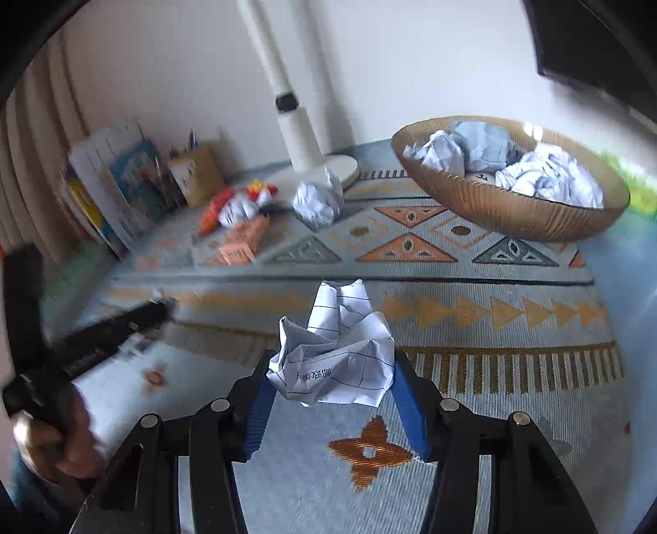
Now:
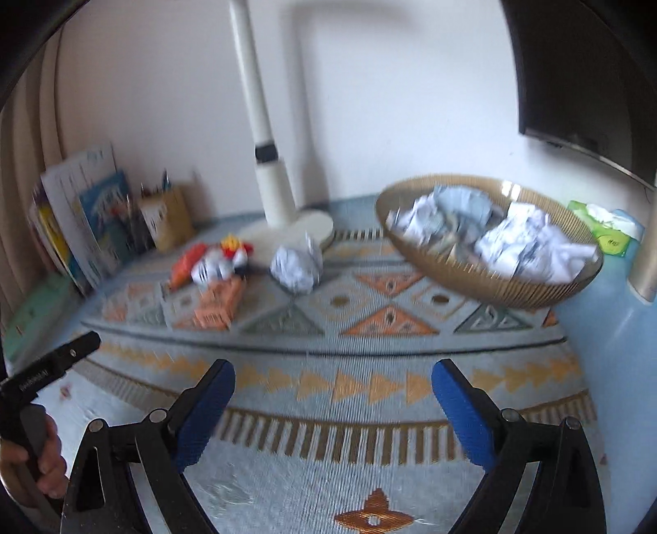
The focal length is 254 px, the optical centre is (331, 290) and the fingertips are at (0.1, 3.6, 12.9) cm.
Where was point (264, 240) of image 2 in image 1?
[289, 183]
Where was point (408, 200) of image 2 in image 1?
[426, 135]
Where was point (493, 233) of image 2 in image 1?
[514, 166]
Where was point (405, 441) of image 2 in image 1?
[412, 367]
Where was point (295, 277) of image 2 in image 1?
[315, 210]
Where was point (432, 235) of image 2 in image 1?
[450, 165]
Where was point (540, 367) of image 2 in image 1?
[565, 307]
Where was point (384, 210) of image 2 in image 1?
[402, 144]
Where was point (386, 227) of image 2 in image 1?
[404, 160]
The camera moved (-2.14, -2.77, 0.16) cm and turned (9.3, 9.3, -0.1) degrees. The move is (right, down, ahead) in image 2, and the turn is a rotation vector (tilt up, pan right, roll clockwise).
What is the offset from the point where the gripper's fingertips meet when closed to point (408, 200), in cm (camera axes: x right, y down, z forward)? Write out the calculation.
Match in image 1: (426, 135)
Lens distortion: too large to triangulate
Depth by eye ≈ 29.9 cm
Right of the camera ≈ 9.8 cm
Down from the camera ≈ -11.5 cm
From the fingertips = (right, down, depth) − fingertips = (9.8, -11.5, 29.9) − (0.1, 3.6, 12.9) = (9.7, -15.1, 17.0) cm
Between the fingers? no
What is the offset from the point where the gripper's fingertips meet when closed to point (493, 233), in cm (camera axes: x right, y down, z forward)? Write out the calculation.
Match in image 1: (514, 166)
Lens distortion: too large to triangulate
Depth by eye ≈ 20.7 cm
Right of the camera ≈ 15.9 cm
Down from the camera ≈ -5.6 cm
From the fingertips = (right, down, depth) − fingertips = (15.9, -5.6, 20.7) − (0.1, 3.6, 12.9) = (15.8, -9.2, 7.8) cm
Between the fingers? no
